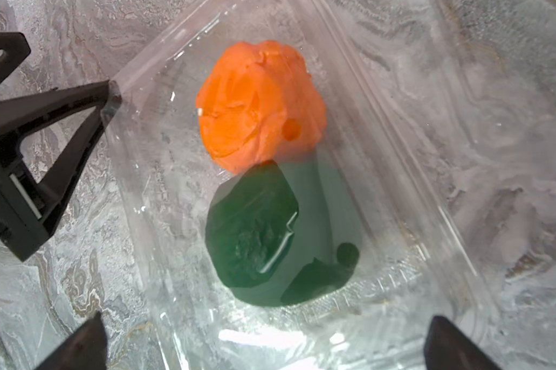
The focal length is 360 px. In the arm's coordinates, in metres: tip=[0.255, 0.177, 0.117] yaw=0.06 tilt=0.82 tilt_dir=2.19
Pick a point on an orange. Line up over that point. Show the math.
Orange: at (258, 101)
Spot straight below the gripper: (365, 277)
Offset right in the picture ≈ -0.028 m
Offset up in the picture ≈ 0.076 m
Picture right, in the arm's axes = (cos(yaw), sin(yaw)) = (cos(0.06), sin(0.06)) = (0.998, 0.060)
Picture up, in the arm's axes = (-sin(yaw), cos(yaw)) = (-0.060, 0.998)
Move = offset right × picture right + offset up × picture up = -0.028 × (0.998, 0.060) + 0.076 × (-0.060, 0.998) = (-0.033, 0.074) m
Goal = tip + move = (0.255, 0.177) + (-0.033, 0.074) = (0.222, 0.251) m
Distance to move = √((-0.033)² + 0.074²) = 0.081 m
Lined up already (within 0.02 m)? 0.081 ≥ 0.02, so no
